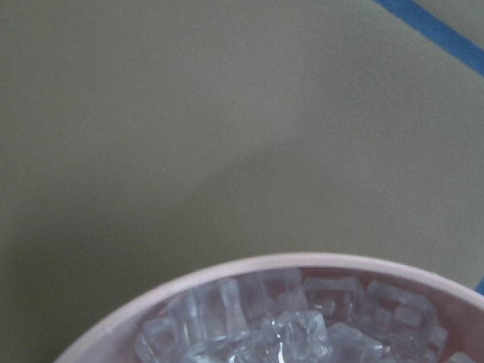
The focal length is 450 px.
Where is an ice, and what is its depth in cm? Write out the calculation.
Position in the image: (330, 297)
Endpoints: (333, 280), (334, 322)
Span in the image = sqrt((334 - 333)^2 + (322 - 280)^2) = 42 px
Physical span: about 1.7 cm
Distance = focal length * physical span / span in the image = 450 * 1.7 / 42 = 18.2 cm
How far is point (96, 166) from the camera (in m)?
0.216
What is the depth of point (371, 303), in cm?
17.8
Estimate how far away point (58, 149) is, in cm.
21.5
